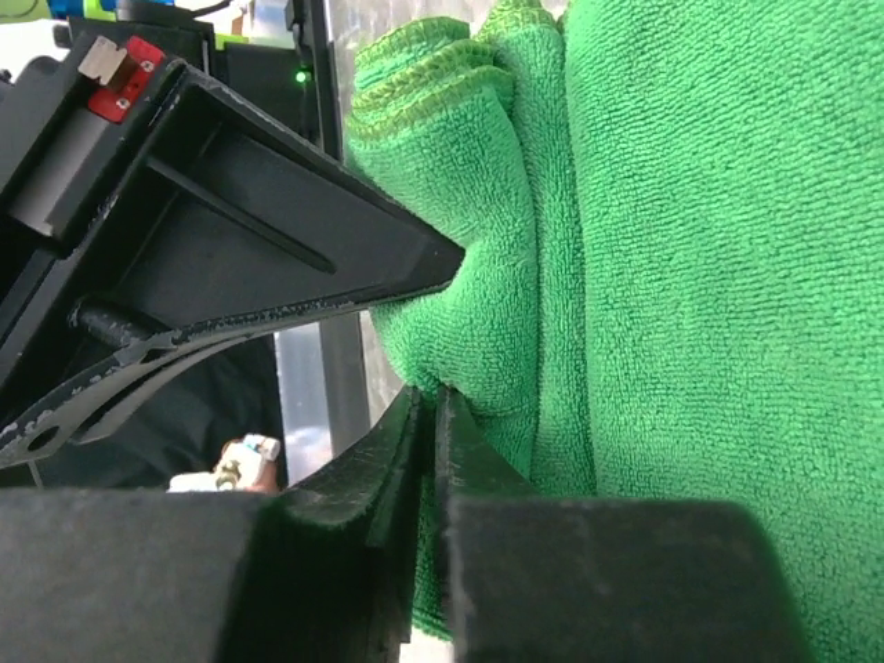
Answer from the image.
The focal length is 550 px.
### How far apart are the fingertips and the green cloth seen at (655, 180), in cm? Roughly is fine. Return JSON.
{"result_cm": 8}

